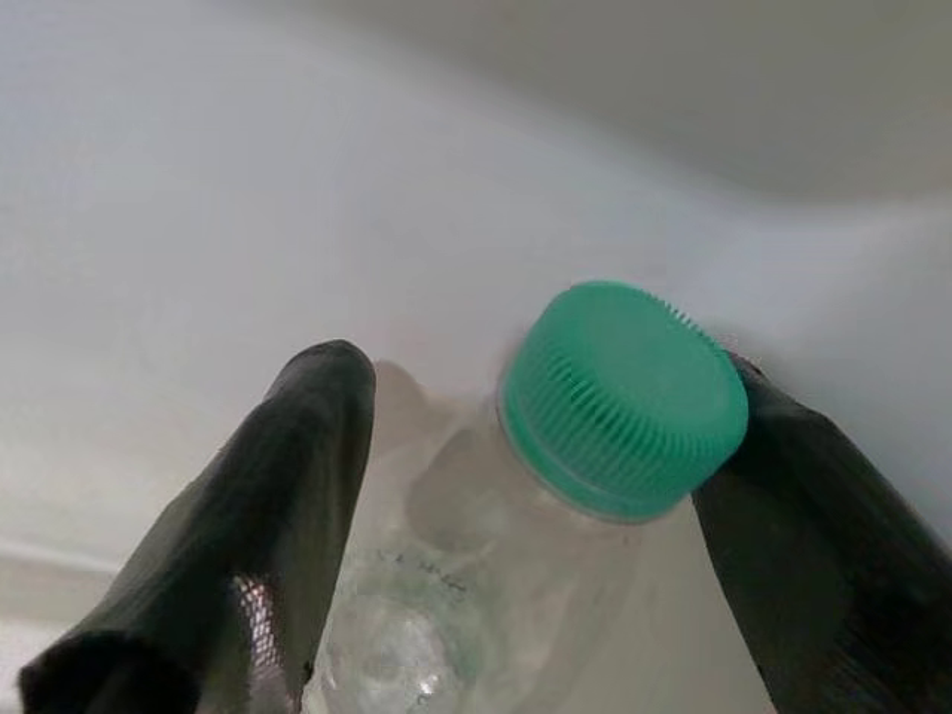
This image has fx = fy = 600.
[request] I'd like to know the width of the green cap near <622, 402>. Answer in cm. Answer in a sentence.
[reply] To fit around the green cap near <622, 402>, the fingers should spread 2.8 cm.
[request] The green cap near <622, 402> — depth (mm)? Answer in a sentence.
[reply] The green cap near <622, 402> lies at roughly 70 mm from the camera.
